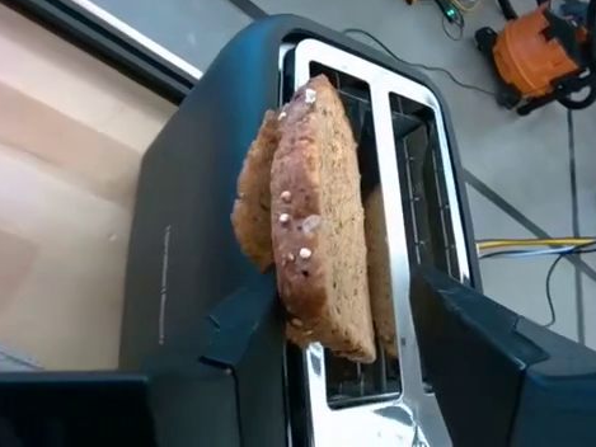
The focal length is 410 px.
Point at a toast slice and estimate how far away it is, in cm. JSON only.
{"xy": [374, 210], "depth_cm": 17.5}
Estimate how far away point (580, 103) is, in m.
2.75
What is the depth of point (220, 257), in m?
0.15
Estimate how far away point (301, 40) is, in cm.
18.0
